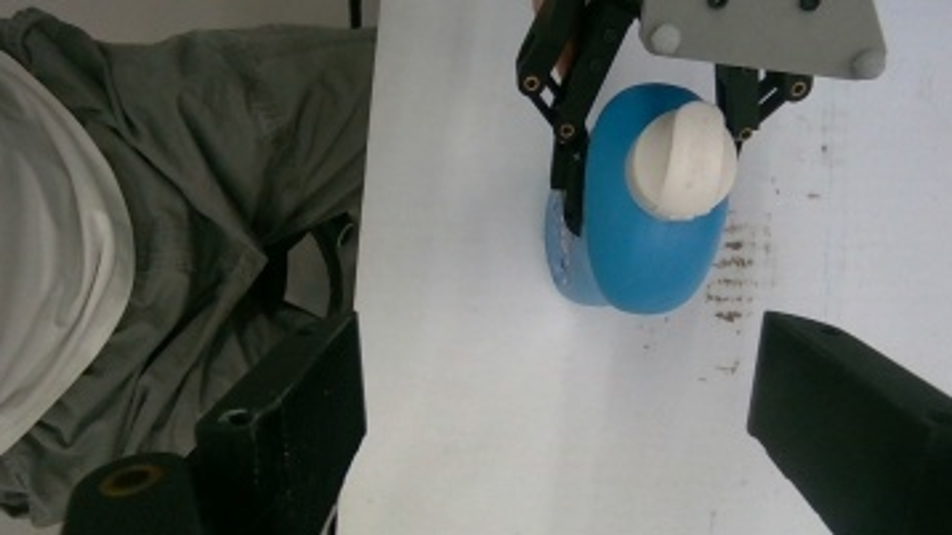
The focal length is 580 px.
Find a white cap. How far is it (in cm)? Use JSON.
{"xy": [682, 150], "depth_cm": 17.4}
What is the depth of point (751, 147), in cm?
37.0
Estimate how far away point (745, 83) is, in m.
0.20
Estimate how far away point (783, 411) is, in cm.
9.8
